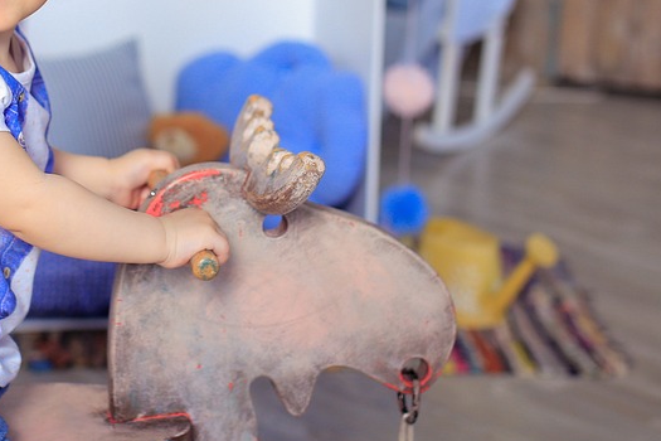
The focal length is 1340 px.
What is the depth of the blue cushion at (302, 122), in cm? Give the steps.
Endpoints: (186, 62), (361, 180)
Physical size ≈ 34.9 cm
Apparent size = √((361 − 186)² + (180 − 62)²) = 211 px
Depth = focal length × physical size ÷ apparent size = 1340 × 34.9 ÷ 211 = 221.6 cm
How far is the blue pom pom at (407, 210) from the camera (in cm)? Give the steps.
Endpoints: (404, 183), (404, 236)
Physical size ≈ 9.5 cm
Apparent size = 236 − 183 = 53 px
Depth = focal length × physical size ÷ apparent size = 1340 × 9.5 ÷ 53 = 240.2 cm
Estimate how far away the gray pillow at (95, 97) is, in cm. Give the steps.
Endpoints: (85, 52), (107, 157)
Physical size ≈ 17.9 cm
Apparent size = √((107 − 85)² + (157 − 52)²) = 107 px
Depth = focal length × physical size ÷ apparent size = 1340 × 17.9 ÷ 107 = 224.2 cm
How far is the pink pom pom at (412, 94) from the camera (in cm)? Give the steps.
Endpoints: (408, 62), (408, 119)
Physical size ≈ 10.6 cm
Apparent size = 119 − 62 = 57 px
Depth = focal length × physical size ÷ apparent size = 1340 × 10.6 ÷ 57 = 249.2 cm
